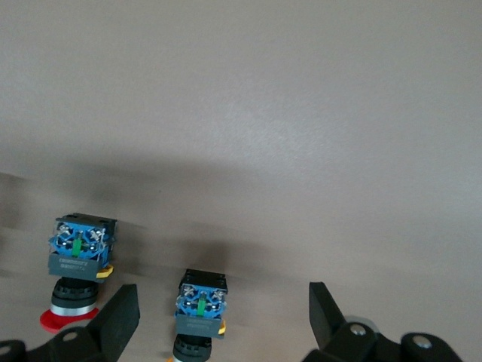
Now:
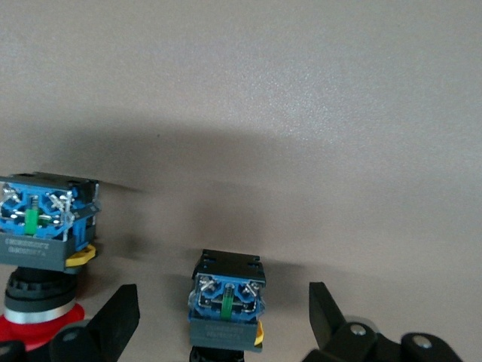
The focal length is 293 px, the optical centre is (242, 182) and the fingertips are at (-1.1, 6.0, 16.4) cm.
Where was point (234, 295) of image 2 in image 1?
[206, 299]
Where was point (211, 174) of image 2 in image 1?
[194, 217]
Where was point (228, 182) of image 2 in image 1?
[206, 222]
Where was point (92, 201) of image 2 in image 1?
[113, 234]
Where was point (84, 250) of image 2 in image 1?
[106, 267]
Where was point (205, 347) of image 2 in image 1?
[185, 334]
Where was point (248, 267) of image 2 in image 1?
[217, 281]
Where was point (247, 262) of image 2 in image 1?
[216, 278]
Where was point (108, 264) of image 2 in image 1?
[120, 277]
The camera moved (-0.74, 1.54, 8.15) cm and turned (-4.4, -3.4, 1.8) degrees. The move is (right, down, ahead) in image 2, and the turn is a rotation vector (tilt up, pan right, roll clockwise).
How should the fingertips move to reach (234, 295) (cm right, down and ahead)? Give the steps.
Match in image 1: (206, 299)
Lens distortion: small
With the camera's turn undone = (206, 299) rotated by (4.4, 3.4, -1.8) degrees = (227, 274)
Parallax in y = 274 − 295 = -21 px
Pixels from centre = 274 − 182 = 92 px
Depth = (focal length × move down − pixels from centre × move ahead) / parallax = (293 × 1.54 − 92 × 8.15) / (-21) = (451.22 − 749.8) / (-21) = -298.58 / (-21) = 14.2 cm
Right of the camera = (x − centre x) × depth / focal length = (234 − 242) × 14.2 / 293 = -0.4 cm
Down from the camera = (y − centre y) × depth / focal length = (295 − 182) × 14.2 / 293 = 5.5 cm
From the fingertips = (right, down, depth) − fingertips = (-0.4, 5.5, 14.2) − (-1.1, 6.0, 16.4) = (0.7, -0.5, -2.2) cm
Between the fingers? yes
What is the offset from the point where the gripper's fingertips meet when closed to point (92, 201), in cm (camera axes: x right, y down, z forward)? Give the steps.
Match in image 1: (113, 234)
Lens distortion: small
With the camera's turn undone = (113, 234) rotated by (4.4, 3.4, -1.8) degrees = (136, 214)
Parallax in x = 136 − 92 = 44 px
Pixels from centre = 136 − 242 = -106 px
Depth = (focal length × move right − pixels from centre × move ahead) / parallax = (293 × (-0.74) − (-106) × 8.15) / 44 = (-216.82 − (-863.9)) / 44 = 647.08 / 44 = 14.7 cm
Right of the camera = (x − centre x) × depth / focal length = (92 − 242) × 14.7 / 293 = -7.5 cm
Down from the camera = (y − centre y) × depth / focal length = (201 − 182) × 14.7 / 293 = 1.0 cm
From the fingertips = (right, down, depth) − fingertips = (-7.5, 1.0, 14.7) − (-1.1, 6.0, 16.4) = (-6.4, -5.0, -1.7) cm
Between the fingers? no
